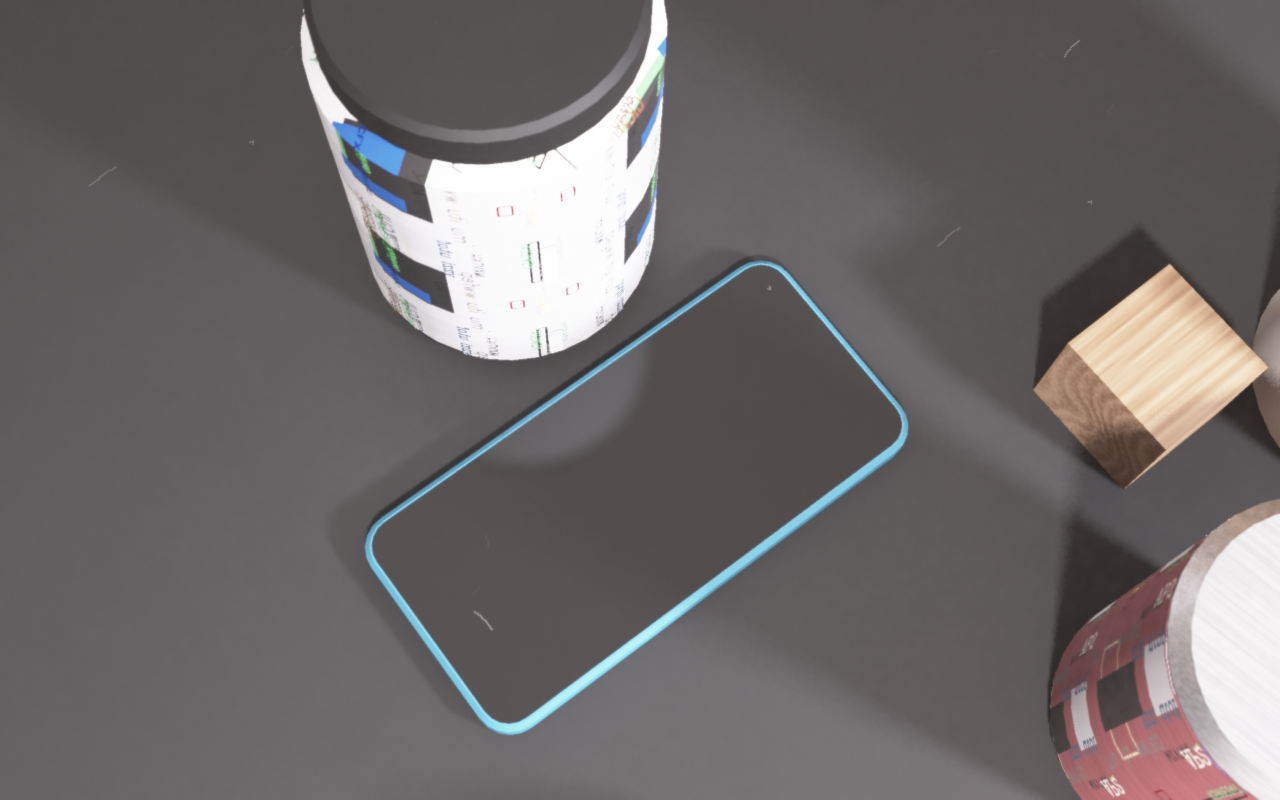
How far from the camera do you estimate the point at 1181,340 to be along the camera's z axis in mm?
459

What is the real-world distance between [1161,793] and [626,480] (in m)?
0.167

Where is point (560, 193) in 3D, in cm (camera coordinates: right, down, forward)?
(-1.9, -4.9, 39.3)

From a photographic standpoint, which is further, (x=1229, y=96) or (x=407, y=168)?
(x=1229, y=96)

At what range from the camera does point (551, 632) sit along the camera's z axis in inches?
18.12

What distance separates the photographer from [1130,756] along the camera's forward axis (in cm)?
40.0

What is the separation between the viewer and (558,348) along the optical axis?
488mm

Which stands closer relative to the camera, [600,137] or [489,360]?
[600,137]

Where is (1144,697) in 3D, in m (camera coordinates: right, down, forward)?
(0.116, 0.069, 0.380)

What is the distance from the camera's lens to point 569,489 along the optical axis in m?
0.474

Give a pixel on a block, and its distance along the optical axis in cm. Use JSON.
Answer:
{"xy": [1147, 376], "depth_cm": 45.5}

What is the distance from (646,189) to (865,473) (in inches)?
4.22

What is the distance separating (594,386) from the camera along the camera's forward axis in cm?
48.4

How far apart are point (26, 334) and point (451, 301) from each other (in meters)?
0.140

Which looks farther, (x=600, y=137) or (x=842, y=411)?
(x=842, y=411)

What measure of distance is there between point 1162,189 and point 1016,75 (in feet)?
0.193

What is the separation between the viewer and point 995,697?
46.5 cm

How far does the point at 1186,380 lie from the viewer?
455 mm
